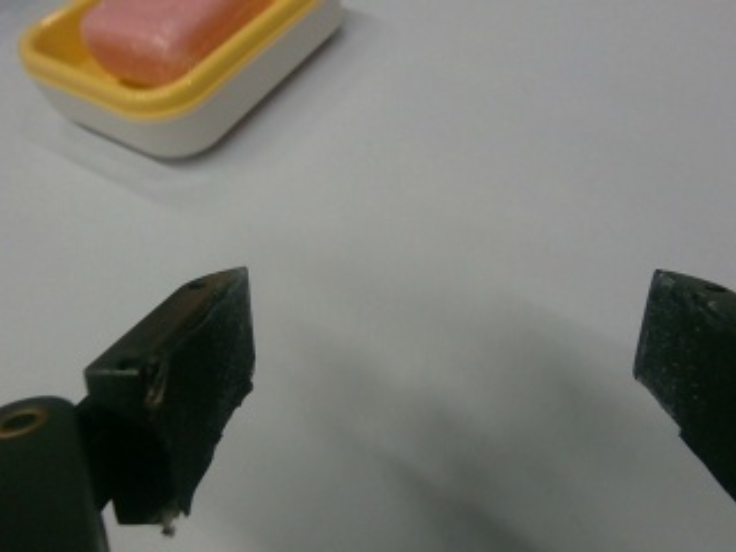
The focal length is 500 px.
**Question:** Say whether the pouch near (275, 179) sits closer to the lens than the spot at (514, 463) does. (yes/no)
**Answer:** I can't spot any pouch.

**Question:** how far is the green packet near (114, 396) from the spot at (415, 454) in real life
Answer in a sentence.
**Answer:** I can't answer that: there isn't a green packet in the photo.

**Question:** Which is the far one, the spot at (718, 382) or the spot at (534, 258)? Tell me briefly.
**Answer:** The more distant is the spot at (534, 258).

**Question:** distance from camera to the spot at (185, 373)? Tell me briefly.
**Answer:** 73 mm or so.

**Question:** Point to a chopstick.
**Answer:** No chopstick in view, so I can't say.

